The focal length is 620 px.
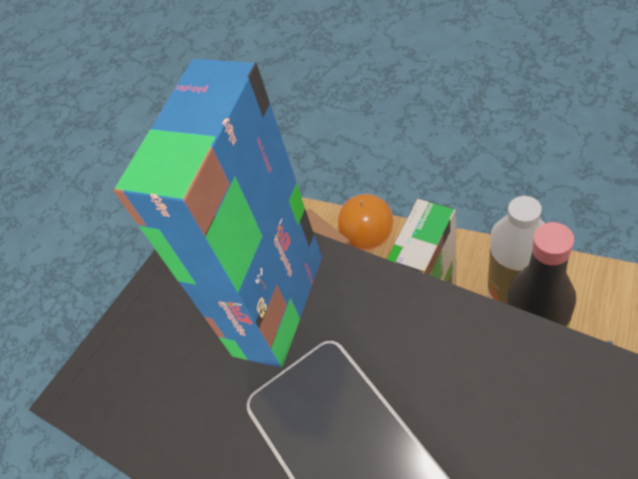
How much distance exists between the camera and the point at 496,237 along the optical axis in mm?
635

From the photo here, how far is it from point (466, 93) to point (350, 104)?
0.345 m

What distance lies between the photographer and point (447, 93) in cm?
185.1

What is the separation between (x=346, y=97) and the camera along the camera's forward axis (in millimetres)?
1922

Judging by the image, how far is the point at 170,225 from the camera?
29.0 centimetres

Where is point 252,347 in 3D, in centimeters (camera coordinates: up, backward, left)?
(-7.0, -39.8, 4.3)

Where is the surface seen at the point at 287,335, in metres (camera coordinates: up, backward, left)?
(-0.064, -0.415, 0.021)

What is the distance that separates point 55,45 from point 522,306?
2339mm

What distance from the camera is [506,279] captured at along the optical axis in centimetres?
66.1

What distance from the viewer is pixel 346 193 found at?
170.6 cm

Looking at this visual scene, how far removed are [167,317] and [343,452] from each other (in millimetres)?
167

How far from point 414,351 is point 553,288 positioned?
0.191 meters

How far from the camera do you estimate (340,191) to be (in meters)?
1.714

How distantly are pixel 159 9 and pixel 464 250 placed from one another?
2020 millimetres

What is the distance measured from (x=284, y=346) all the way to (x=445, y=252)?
0.264 metres

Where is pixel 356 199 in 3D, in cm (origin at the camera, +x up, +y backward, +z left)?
(5.0, -77.3, -4.7)

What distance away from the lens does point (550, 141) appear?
5.499 feet

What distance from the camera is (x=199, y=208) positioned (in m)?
0.281
